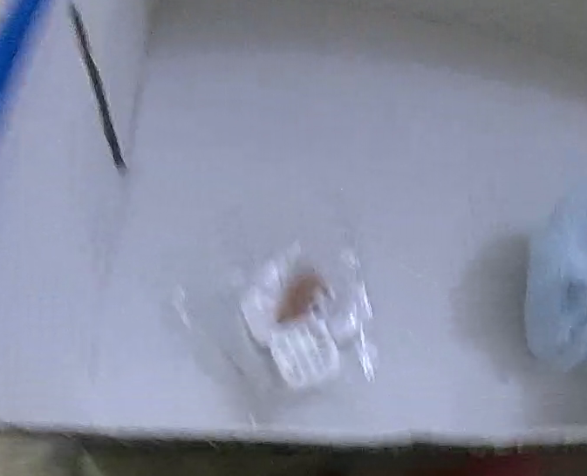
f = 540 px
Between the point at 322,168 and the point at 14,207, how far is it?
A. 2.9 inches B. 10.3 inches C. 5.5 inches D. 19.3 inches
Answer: C.
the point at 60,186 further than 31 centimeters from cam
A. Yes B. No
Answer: B.
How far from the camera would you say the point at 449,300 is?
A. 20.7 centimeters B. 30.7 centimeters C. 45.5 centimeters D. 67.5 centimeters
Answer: A.
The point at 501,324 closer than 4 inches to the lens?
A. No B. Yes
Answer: A.
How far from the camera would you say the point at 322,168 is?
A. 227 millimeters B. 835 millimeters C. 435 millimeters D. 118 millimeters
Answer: A.
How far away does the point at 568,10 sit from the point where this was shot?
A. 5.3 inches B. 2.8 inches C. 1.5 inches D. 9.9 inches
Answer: D.
